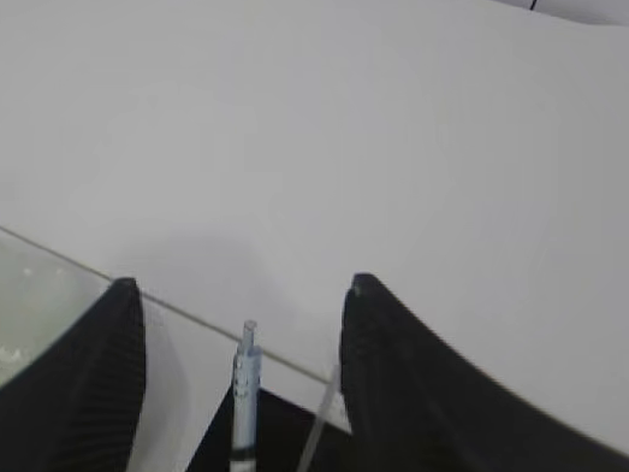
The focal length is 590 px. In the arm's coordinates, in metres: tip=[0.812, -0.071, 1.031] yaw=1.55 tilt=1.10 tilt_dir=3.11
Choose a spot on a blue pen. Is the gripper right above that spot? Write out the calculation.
Blue pen: at (244, 396)
Where the gripper would land: (225, 468)
Offset right in the image ≈ 0.008 m
Offset up in the image ≈ 0.023 m
Image right, in the arm's axes = (cos(yaw), sin(yaw)) = (cos(1.55), sin(1.55)) = (0.021, 1.000)
Image up, in the arm's axes = (-sin(yaw), cos(yaw)) = (-1.000, 0.021)
Move = offset right * image right + offset up * image up = 0.008 * (0.021, 1.000) + 0.023 * (-1.000, 0.021) = (-0.023, 0.008) m
Goal = tip + move = (0.812, -0.071) + (-0.023, 0.008) = (0.789, -0.063) m
Length of the move = sqrt((-0.023)^2 + 0.008^2) = 0.024 m
Lined up (within 0.02 m)? 0.024 >= 0.02, so no
